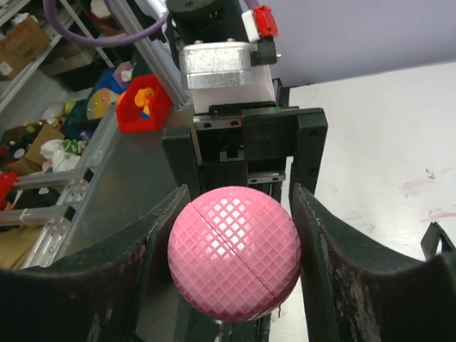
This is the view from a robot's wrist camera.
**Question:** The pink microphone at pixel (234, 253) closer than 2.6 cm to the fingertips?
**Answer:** nope

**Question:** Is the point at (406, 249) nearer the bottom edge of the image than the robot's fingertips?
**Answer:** yep

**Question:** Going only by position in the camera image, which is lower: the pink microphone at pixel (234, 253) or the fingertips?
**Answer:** the pink microphone at pixel (234, 253)

